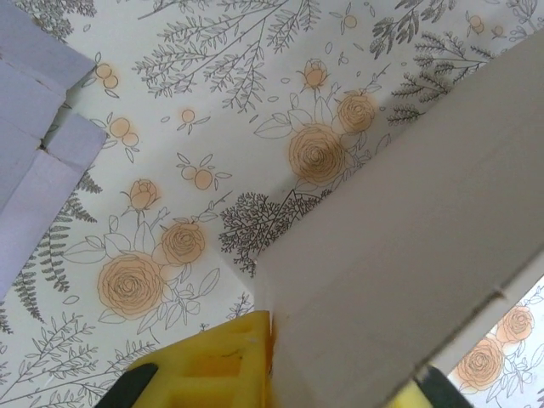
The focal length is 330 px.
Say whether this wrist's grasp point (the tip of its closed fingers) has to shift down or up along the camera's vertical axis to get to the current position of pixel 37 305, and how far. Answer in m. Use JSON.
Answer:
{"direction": "down", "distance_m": 0.027}

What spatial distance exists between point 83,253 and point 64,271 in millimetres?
16

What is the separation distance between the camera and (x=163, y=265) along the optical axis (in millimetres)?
211

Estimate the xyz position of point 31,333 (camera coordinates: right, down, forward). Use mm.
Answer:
(-148, 78, 199)

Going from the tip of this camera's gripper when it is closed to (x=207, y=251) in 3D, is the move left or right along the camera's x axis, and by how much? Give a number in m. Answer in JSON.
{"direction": "left", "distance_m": 0.045}

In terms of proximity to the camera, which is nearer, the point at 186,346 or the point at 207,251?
the point at 186,346

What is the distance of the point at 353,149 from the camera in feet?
0.759

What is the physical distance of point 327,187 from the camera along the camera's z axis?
0.229m

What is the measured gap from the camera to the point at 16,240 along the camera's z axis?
7.72 inches

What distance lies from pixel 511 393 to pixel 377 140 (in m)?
0.215

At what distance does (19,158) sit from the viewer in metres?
0.193

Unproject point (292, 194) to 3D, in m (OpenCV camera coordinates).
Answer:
(0.012, -0.007, 0.224)

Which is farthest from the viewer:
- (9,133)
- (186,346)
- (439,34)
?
(439,34)

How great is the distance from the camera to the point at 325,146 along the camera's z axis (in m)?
0.228

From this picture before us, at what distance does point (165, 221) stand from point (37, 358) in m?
0.111

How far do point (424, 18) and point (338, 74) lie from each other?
0.081m

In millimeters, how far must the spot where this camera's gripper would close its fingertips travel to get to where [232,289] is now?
129

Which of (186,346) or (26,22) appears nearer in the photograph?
(186,346)

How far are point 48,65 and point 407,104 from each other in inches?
9.21

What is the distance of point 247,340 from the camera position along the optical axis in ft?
0.239

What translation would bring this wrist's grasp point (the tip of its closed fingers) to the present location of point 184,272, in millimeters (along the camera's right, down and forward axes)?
(-60, 9, 119)

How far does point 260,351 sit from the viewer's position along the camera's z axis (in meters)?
0.069

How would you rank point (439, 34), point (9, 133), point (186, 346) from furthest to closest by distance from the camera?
point (439, 34), point (9, 133), point (186, 346)

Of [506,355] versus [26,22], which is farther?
[506,355]

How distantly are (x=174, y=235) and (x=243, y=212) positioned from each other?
0.047m

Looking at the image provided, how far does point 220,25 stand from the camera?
0.219 meters

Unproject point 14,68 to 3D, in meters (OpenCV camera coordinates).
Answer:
(-0.150, -0.078, 0.189)
